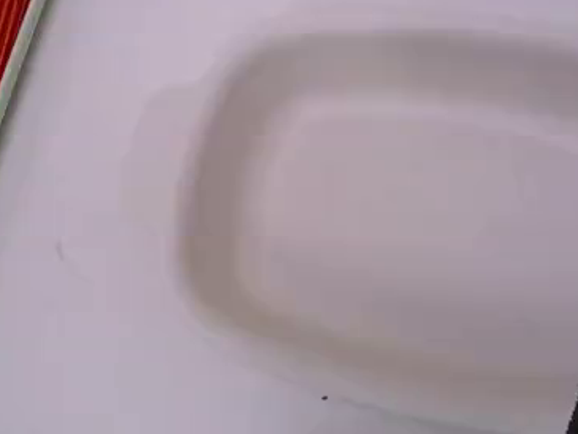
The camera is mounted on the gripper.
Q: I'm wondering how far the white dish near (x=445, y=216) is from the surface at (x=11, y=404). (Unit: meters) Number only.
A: 0.210
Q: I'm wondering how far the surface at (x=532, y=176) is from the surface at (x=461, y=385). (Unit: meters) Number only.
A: 0.090
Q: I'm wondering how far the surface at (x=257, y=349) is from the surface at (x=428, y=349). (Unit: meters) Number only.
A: 0.069
